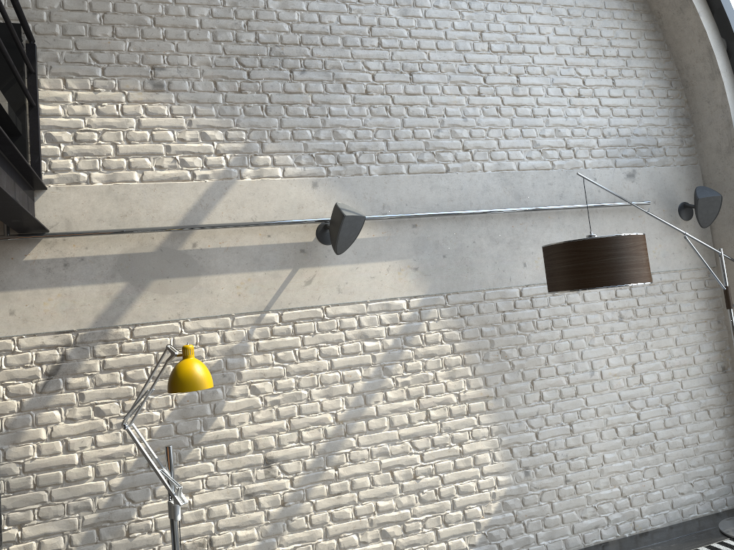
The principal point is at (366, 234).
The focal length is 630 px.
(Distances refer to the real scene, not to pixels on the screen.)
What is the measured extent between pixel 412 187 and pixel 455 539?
86.1 inches

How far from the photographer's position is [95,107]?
355 centimetres

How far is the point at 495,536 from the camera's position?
12.9ft

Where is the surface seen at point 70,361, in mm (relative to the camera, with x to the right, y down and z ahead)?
(-1553, 669, 3325)

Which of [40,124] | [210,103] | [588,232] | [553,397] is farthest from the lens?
[588,232]

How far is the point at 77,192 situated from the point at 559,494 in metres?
3.48

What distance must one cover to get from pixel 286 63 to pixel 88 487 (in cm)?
263

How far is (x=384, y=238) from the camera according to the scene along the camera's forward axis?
13.0ft

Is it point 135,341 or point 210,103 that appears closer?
point 135,341

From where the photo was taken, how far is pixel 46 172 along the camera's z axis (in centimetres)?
342

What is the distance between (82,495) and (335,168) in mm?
2266

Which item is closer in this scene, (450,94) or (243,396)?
(243,396)

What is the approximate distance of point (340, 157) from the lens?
3.96m

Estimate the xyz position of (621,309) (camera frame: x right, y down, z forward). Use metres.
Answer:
(1.80, 0.54, 4.48)

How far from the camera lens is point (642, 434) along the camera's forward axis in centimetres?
438

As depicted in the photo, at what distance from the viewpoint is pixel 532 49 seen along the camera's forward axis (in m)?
4.54

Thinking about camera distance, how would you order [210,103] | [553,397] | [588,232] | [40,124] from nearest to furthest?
[40,124], [210,103], [553,397], [588,232]

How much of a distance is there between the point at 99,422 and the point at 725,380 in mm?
4260

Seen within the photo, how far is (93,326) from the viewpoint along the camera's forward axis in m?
3.38

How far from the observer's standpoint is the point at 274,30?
3.94 metres

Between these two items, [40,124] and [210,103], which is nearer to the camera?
[40,124]

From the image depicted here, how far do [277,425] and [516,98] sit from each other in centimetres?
269

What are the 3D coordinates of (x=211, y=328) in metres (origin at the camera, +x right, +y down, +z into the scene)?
(-0.87, 0.53, 3.57)
